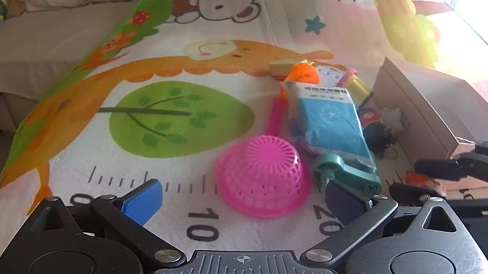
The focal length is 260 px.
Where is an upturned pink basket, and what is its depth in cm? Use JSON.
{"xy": [263, 178], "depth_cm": 19.2}
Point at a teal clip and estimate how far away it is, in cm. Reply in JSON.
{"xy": [345, 174], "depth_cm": 20.1}
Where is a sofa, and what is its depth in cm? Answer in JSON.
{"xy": [71, 7], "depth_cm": 103.4}
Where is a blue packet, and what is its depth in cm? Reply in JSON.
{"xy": [331, 126], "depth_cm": 22.6}
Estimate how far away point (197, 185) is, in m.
0.207
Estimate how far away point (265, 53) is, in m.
0.461
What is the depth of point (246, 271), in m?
0.056
